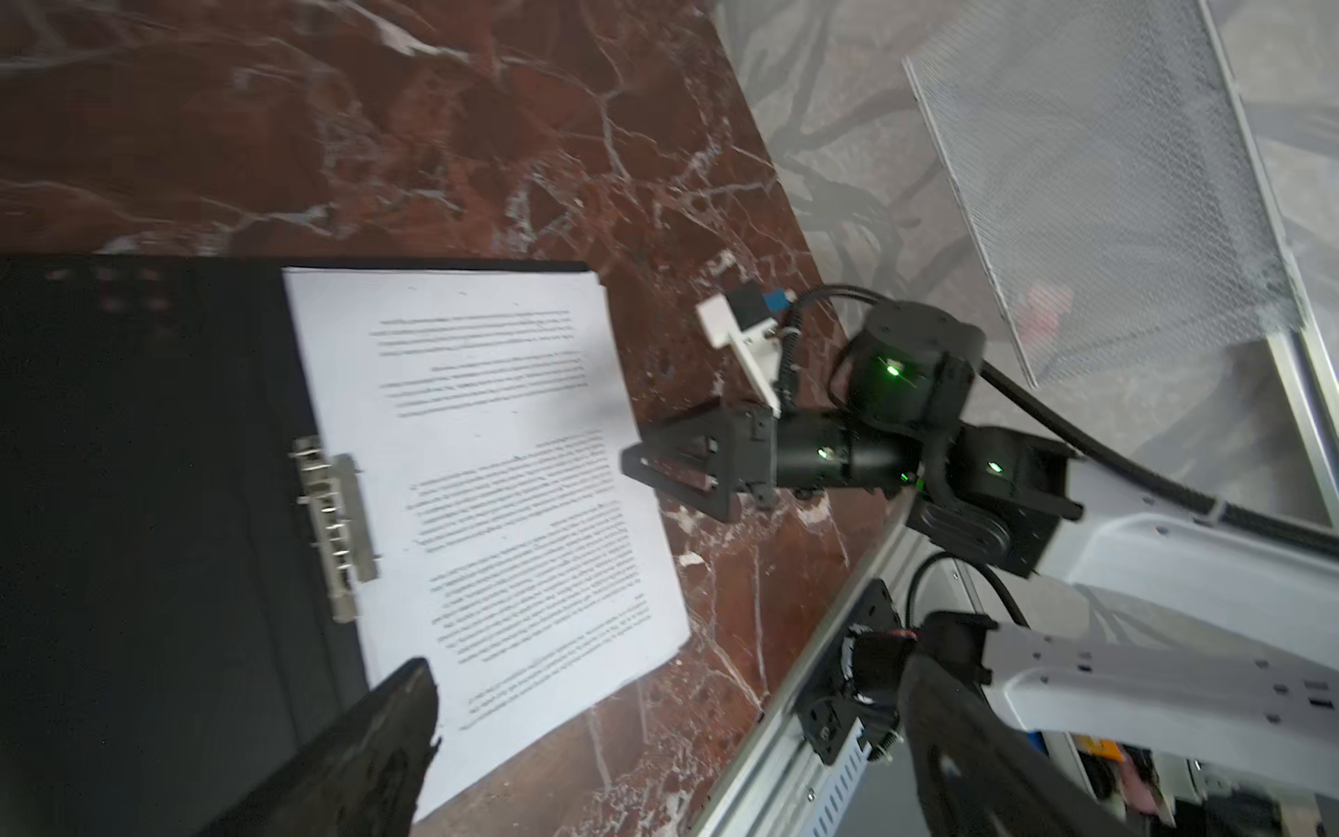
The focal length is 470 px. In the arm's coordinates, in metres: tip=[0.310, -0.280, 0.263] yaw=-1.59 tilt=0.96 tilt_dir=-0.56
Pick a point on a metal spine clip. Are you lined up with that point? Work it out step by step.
Metal spine clip: pixel (332, 498)
Spot straight below the gripper: (418, 618)
Gap right in the image ≈ -0.054 m
Gap up in the image ≈ 0.062 m
Image right, in the arm's axes = (cos(yaw), sin(yaw)) = (cos(-1.59), sin(-1.59)) = (-0.019, -1.000)
Image up, in the arm's axes = (-sin(yaw), cos(yaw)) = (1.000, -0.019)
Move = gap right × image right + gap up × image up = -0.054 × (-0.019, -1.000) + 0.062 × (1.000, -0.019) = (0.063, 0.053) m
Target = tip + move = (0.310, -0.280) + (0.063, 0.053) = (0.373, -0.227) m
Distance to move = √(0.063² + 0.053²) = 0.082 m
Lined up (within 0.02 m)? 0.082 ≥ 0.02, so no
